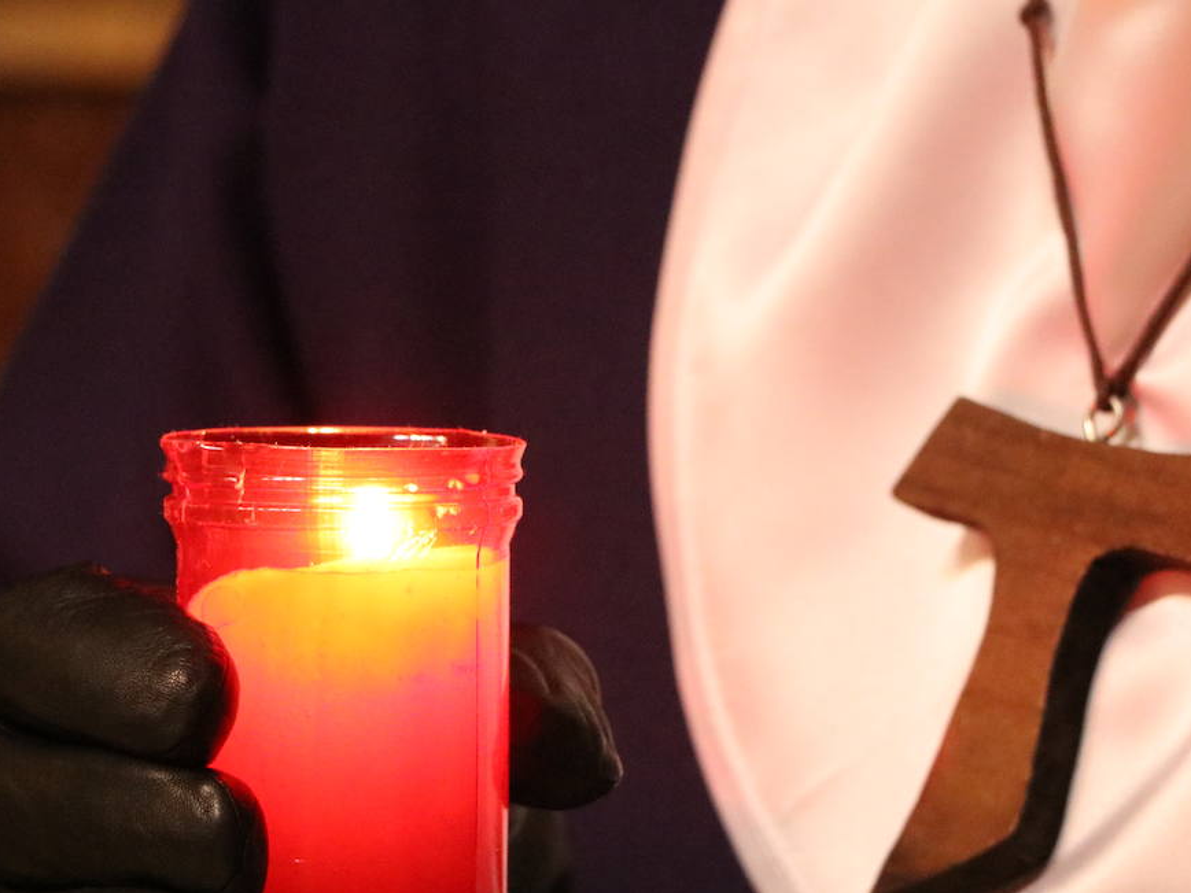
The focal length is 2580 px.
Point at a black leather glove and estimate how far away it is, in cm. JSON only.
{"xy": [190, 862], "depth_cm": 40.4}
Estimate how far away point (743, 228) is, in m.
0.542
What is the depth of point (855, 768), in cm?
49.4
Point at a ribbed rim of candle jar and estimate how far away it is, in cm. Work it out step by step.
Position in the image: (335, 472)
Edges: (162, 475), (520, 468)
Span in the image = sqrt((520 - 162)^2 + (475 - 468)^2) = 358 px
True span: about 5.6 cm
Distance = focal length * true span / span in the image = 2580 * 5.6 / 358 = 40.4 cm
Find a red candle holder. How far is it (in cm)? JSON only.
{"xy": [361, 687], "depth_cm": 40.8}
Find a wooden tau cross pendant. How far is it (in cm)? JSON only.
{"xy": [1044, 628], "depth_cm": 45.7}
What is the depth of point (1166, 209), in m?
0.465
